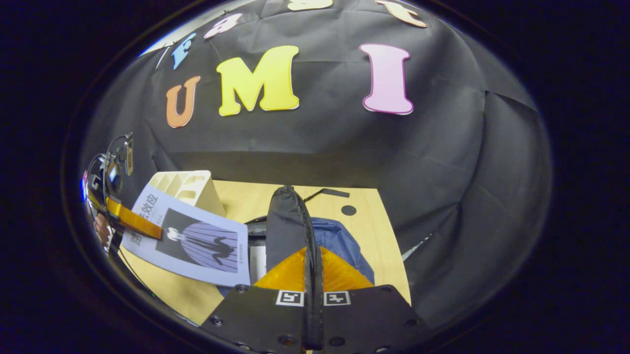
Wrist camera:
> The surface at (387,280) — depth?
a) 32.6 centimetres
b) 15.1 centimetres
c) 7.0 centimetres
a
> how far the surface at (451,186) from the surface at (387,280)
a) 32.4 centimetres
b) 55.9 centimetres
b
> What depth would a depth sensor at the camera report for the surface at (268,95)?
a) 46.9 centimetres
b) 6.0 centimetres
c) 23.6 centimetres
d) 11.8 centimetres
a
> depth from camera for the surface at (388,254)
a) 19.8 centimetres
b) 28.2 centimetres
c) 40.1 centimetres
c
> How far away does the surface at (451,186) sit from the point where this was shot?
a) 53.2 centimetres
b) 75.1 centimetres
a
> Find the depth of the surface at (262,79).
a) 20.2 centimetres
b) 42.9 centimetres
c) 29.4 centimetres
d) 13.8 centimetres
b
> How far does the surface at (363,265) lie from the point of view of this shot?
a) 34.1 centimetres
b) 18.5 centimetres
a
> the camera and the surface at (322,166) less than 100 centimetres apart?
a) No
b) Yes
b
